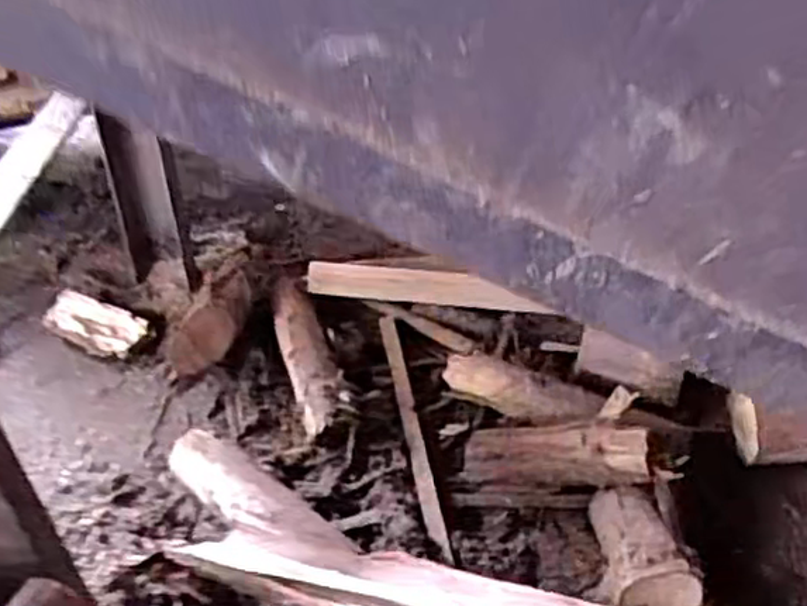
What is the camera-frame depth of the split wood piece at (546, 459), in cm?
103.8
